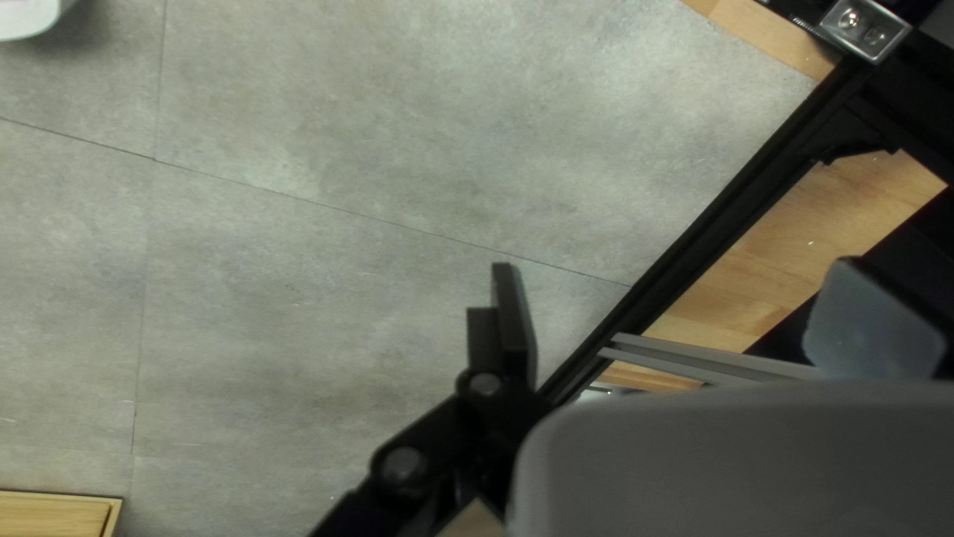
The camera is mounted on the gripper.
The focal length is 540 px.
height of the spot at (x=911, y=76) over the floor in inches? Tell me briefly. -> Its height is 1.3 inches.
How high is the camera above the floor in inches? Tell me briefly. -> It's 9.5 inches up.
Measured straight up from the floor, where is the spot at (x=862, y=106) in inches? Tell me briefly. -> It's 1.1 inches up.
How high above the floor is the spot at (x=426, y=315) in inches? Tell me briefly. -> It's 0.0 inches up.
